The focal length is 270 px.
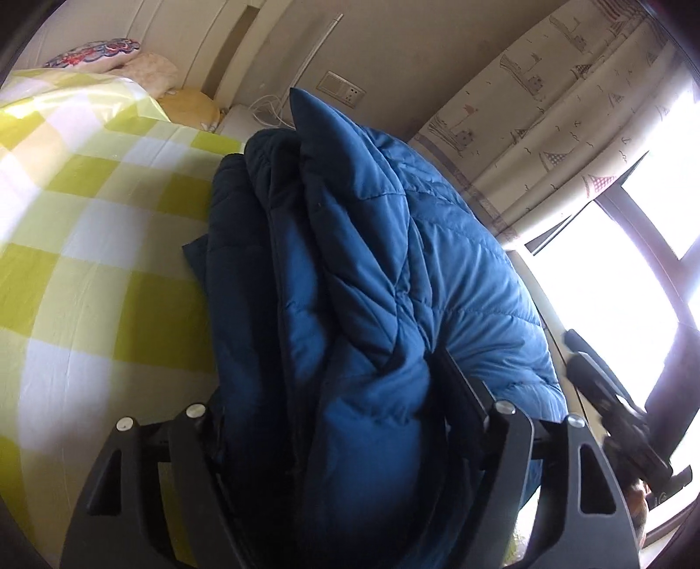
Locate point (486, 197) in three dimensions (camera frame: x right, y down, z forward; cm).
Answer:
(36.5, -24.3, 62.3)

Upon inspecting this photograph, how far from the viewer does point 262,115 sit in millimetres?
710

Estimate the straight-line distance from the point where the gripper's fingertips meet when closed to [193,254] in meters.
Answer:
0.116

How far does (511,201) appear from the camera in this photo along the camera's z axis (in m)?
0.527

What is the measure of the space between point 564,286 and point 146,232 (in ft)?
3.831

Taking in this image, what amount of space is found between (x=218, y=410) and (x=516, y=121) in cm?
94.2

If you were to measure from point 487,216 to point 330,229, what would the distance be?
24.12 inches

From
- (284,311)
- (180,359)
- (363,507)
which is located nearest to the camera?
(363,507)

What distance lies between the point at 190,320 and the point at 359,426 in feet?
0.370

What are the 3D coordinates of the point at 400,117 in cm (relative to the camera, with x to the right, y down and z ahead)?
(20.3, -67.1, 89.6)

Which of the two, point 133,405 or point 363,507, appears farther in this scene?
point 133,405

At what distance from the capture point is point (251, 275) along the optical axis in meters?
0.105

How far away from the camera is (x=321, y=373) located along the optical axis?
0.271 ft

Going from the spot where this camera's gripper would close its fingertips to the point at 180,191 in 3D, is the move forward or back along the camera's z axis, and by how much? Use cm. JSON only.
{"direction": "forward", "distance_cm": 4.8}

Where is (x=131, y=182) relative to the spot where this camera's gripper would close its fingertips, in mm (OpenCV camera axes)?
(-174, -120, 20)

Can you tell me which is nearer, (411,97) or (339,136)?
(339,136)

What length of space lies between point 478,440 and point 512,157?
2.429 ft

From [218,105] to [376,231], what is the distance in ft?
2.997

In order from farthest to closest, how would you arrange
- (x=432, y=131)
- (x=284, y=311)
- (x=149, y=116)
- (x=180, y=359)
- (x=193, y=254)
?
(x=432, y=131)
(x=149, y=116)
(x=193, y=254)
(x=180, y=359)
(x=284, y=311)

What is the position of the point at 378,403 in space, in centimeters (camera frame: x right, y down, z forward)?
(0.9, 3.5, 7.7)

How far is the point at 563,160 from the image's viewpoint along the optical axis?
0.405 m

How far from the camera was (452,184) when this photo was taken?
0.760 meters

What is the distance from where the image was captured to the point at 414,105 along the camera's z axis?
85.3cm

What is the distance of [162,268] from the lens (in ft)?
0.451

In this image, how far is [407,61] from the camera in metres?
0.702

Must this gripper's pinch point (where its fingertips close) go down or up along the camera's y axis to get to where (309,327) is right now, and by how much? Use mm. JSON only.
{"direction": "up", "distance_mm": 22}

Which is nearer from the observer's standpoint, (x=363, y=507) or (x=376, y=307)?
(x=363, y=507)
